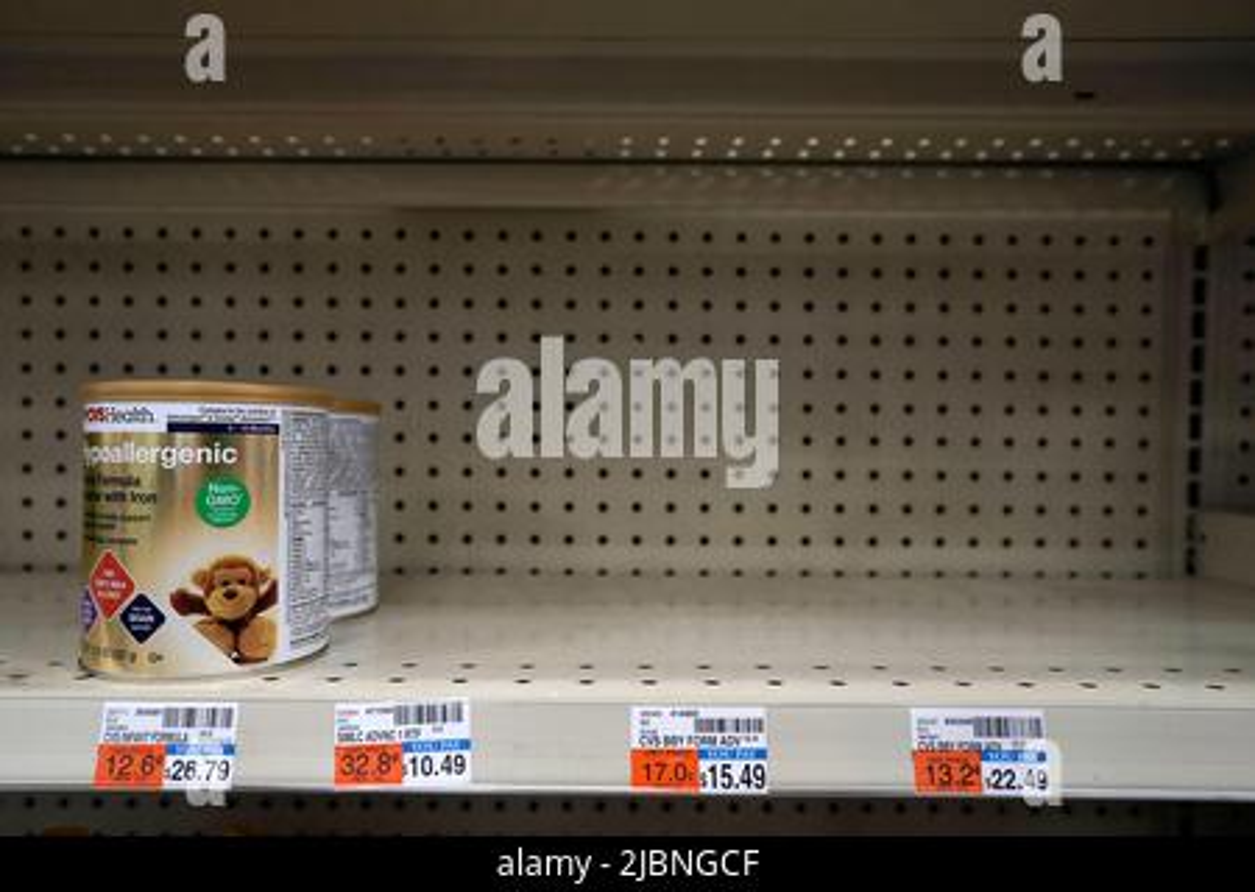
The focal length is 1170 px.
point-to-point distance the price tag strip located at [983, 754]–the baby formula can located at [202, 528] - 331 mm
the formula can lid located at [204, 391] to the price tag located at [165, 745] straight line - 142 mm
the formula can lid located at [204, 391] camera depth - 475 mm
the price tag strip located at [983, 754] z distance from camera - 475 mm
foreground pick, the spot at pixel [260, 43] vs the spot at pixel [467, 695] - the spot at pixel [467, 695]
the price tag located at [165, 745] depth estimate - 464 mm
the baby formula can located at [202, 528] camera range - 481 mm
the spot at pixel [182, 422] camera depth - 477 mm
